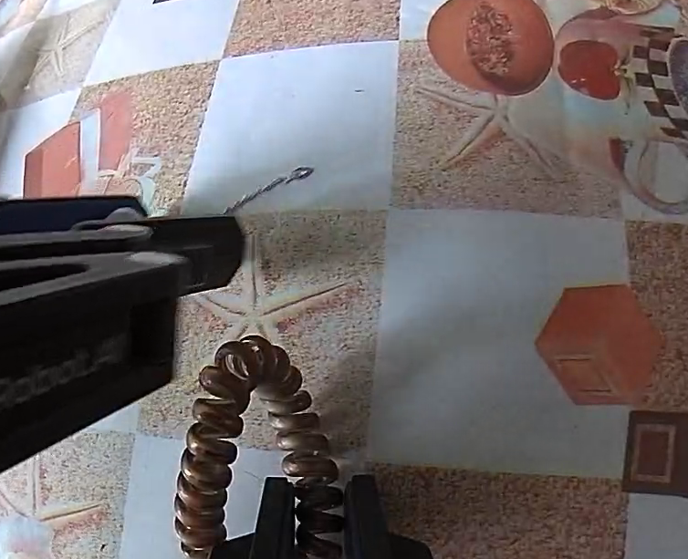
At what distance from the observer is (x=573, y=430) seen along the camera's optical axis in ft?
0.39

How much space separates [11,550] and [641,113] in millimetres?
235

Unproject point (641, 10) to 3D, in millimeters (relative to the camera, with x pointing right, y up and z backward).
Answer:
(105, 99, -164)

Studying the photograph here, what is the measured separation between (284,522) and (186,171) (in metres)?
0.12

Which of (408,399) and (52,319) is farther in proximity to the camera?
(408,399)

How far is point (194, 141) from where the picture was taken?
178 millimetres

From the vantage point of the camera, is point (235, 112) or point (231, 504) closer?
point (231, 504)

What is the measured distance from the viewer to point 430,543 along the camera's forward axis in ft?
0.38

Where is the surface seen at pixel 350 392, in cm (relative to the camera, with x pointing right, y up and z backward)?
(0.2, -2.7, -13.5)

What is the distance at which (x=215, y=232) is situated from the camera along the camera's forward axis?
13.5cm

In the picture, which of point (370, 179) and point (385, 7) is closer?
point (370, 179)

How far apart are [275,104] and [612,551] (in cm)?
16.0

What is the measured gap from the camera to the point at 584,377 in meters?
0.12

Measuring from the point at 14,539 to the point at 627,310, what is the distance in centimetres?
18.8

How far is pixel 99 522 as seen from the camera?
135 millimetres

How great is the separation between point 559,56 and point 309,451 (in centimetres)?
14.2

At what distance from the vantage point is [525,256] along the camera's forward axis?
13.9 centimetres

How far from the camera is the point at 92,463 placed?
5.61 inches

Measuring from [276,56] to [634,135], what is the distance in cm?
12.0

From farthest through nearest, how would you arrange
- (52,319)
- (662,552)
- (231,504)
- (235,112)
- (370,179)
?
(235,112) > (370,179) > (231,504) > (662,552) > (52,319)

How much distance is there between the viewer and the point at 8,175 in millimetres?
198

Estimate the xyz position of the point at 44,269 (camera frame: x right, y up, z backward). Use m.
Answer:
(-0.043, 0.003, -0.074)

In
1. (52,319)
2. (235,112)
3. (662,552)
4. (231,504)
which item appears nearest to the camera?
(52,319)
